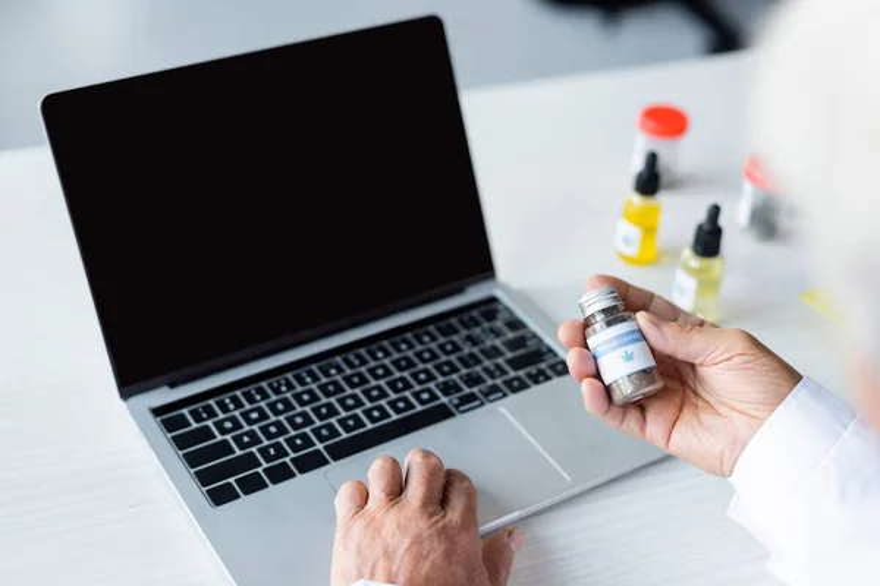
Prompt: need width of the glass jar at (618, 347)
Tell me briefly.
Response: The glass jar at (618, 347): about 3.4 centimeters.

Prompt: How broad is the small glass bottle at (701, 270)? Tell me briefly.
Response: Maybe 3.5 centimeters.

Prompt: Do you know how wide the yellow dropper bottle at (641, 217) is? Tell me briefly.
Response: roughly 2.8 centimeters

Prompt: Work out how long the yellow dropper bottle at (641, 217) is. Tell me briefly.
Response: 9.0 centimeters, roughly.

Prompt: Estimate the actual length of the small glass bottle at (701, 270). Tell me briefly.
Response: Roughly 8.4 centimeters.

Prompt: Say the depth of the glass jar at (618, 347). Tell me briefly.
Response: About 107.1 centimeters.

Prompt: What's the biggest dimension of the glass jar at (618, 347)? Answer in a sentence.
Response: I'd guess 7.7 centimeters.

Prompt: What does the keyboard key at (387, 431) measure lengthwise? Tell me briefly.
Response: About 8.9 centimeters, I think.

